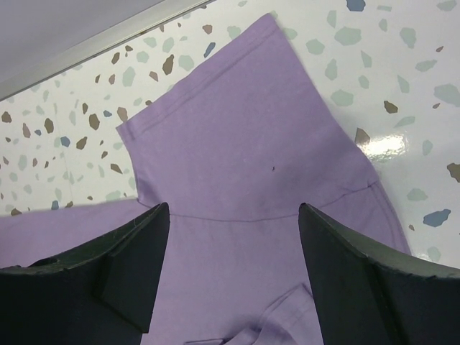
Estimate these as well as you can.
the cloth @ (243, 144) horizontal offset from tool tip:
0.008 m to the right
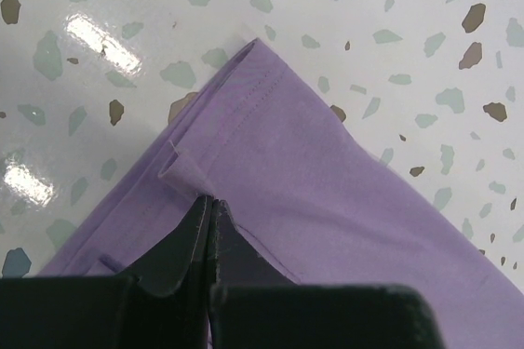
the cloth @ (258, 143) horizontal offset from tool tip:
0.022 m to the right
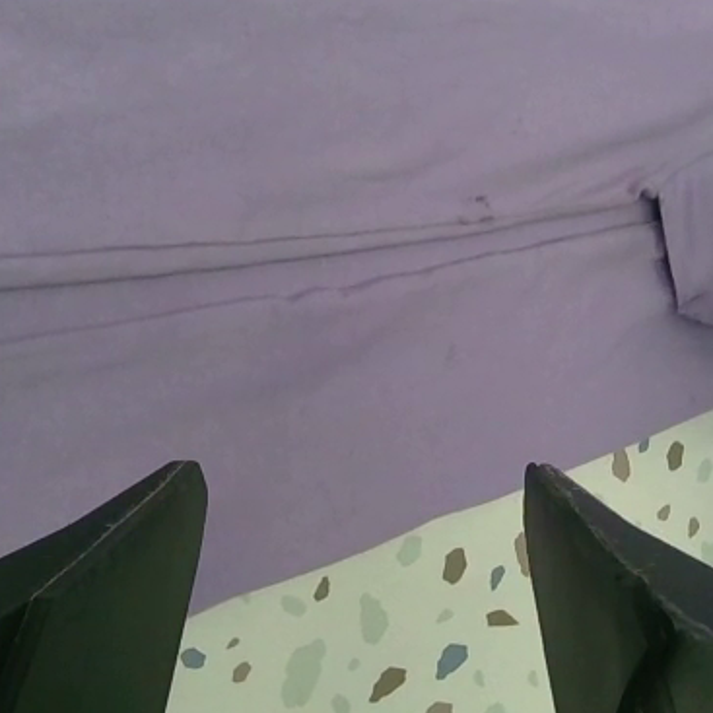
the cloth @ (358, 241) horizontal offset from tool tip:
0.009 m to the left
